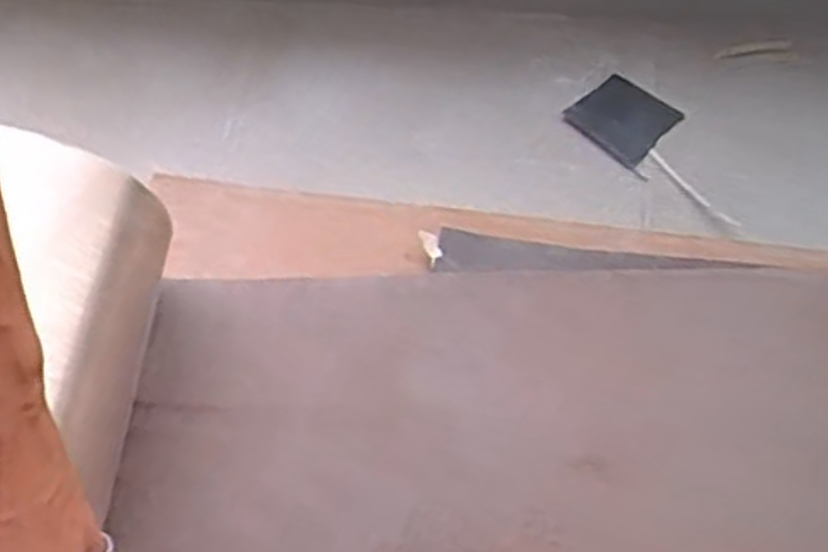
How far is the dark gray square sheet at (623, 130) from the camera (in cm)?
71.1
